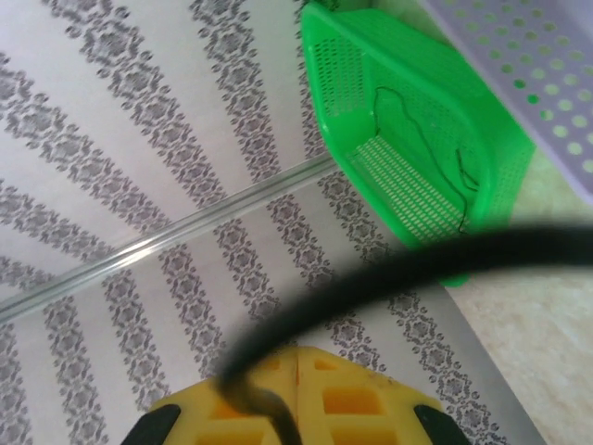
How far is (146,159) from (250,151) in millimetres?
199

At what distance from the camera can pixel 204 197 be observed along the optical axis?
0.79m

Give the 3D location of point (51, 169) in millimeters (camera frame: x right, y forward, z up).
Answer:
(-363, 534, 85)

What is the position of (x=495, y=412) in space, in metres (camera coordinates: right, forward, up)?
(0.371, 0.673, -0.347)

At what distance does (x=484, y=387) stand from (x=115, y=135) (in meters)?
0.78

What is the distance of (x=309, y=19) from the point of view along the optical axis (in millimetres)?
483

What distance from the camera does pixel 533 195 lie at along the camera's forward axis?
1.254 ft

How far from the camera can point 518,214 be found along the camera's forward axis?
1.371ft

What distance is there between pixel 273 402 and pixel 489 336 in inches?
26.09

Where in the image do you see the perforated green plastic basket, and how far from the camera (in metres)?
(371, 83), 0.588 metres

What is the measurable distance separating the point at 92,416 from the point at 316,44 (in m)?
0.79

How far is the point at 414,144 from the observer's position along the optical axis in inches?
21.81

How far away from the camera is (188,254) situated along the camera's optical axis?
2.685 feet

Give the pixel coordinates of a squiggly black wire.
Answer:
(422, 135)

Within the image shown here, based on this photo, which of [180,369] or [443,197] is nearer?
[443,197]

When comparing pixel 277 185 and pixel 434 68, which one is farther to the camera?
pixel 277 185

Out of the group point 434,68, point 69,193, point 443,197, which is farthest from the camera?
point 69,193

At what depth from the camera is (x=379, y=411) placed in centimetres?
6.6

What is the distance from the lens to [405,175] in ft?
1.85
